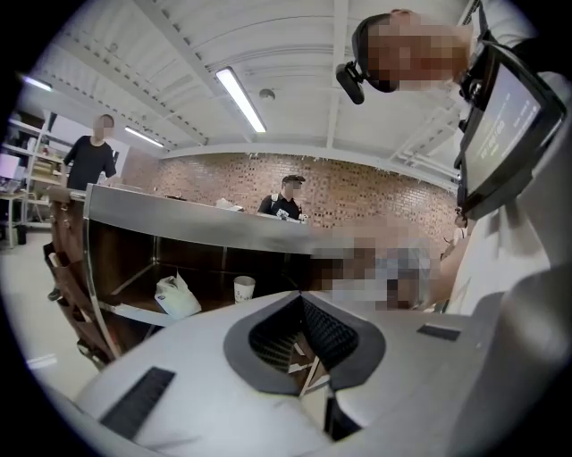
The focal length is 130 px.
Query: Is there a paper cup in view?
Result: Yes
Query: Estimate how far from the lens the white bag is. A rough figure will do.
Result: Maybe 0.3m.
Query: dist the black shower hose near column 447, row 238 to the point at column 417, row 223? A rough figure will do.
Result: There isn't a black shower hose in this view.
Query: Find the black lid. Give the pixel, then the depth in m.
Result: The camera can't see the black lid from here.
